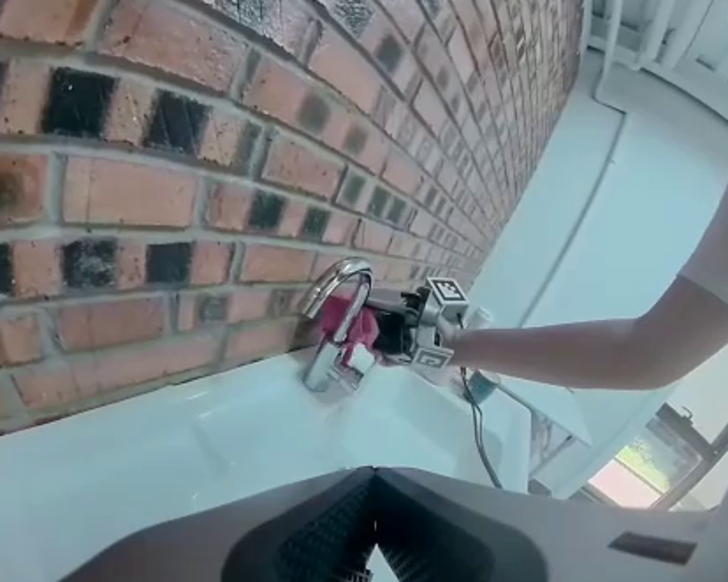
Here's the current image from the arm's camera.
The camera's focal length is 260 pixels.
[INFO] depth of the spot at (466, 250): 106 centimetres.
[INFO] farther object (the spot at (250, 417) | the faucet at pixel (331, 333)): The faucet at pixel (331, 333).
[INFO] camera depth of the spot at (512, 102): 64 centimetres.
